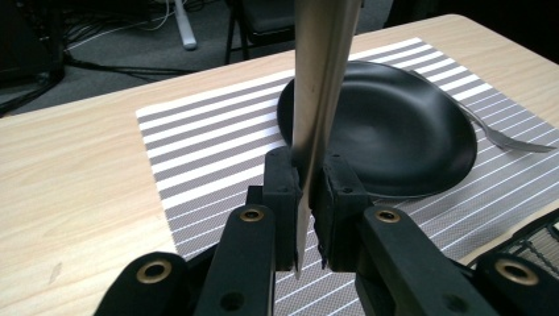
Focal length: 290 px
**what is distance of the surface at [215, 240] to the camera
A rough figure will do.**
10 inches from the camera.

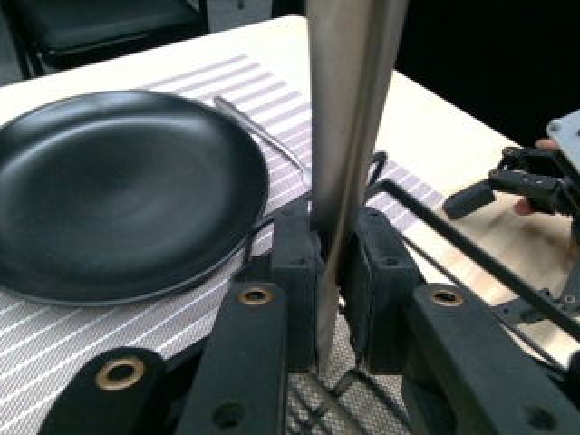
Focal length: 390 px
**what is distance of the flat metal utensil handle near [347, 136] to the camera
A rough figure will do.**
3 inches from the camera.

